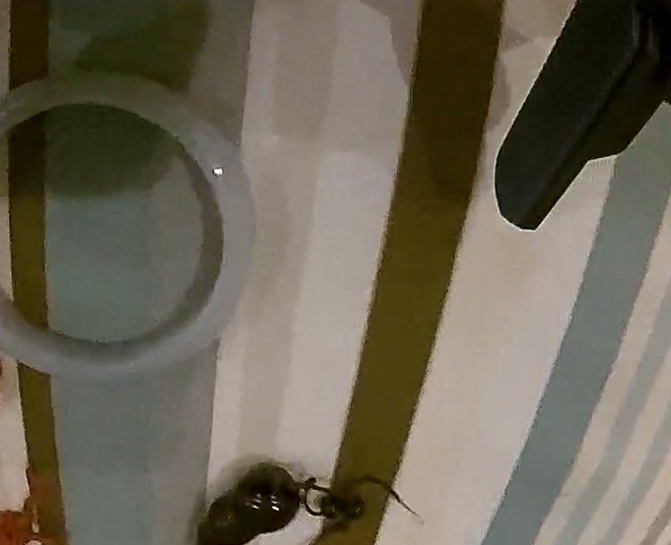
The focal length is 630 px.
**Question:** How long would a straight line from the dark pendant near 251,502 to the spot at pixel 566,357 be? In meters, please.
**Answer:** 0.087

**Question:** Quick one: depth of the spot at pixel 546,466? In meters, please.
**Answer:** 0.161

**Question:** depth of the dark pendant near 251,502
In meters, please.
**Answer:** 0.143

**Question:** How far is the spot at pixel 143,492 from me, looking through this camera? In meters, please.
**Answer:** 0.153

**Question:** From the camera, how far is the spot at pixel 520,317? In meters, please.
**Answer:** 0.144

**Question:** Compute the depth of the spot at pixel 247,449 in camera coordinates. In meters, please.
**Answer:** 0.150

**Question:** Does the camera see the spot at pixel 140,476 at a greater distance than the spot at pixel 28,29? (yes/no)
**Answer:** Yes

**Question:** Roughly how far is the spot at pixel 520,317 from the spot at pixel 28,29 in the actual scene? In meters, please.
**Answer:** 0.125

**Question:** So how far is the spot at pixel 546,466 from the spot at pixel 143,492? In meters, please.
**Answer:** 0.112

